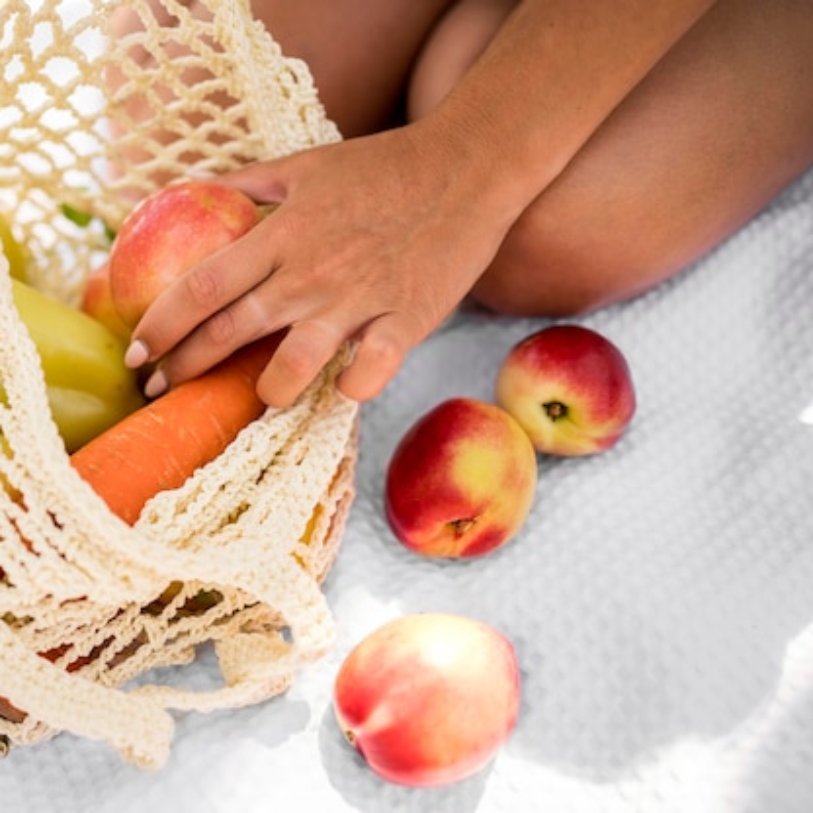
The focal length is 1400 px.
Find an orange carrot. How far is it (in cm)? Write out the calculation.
Location: (174, 432)
Endpoints: (96, 491), (276, 344)
Size in the image = √((276 − 96)² + (491 − 344)²) = 232 px
Actual size ≈ 9.1 cm
Depth = focal length × actual size ÷ size in the image = 1400 × 9.1 ÷ 232 = 54.9 cm
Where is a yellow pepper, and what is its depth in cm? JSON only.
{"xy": [57, 344], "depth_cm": 58.1}
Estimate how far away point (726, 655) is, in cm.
54.9
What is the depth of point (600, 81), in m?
0.596
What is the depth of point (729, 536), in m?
0.583
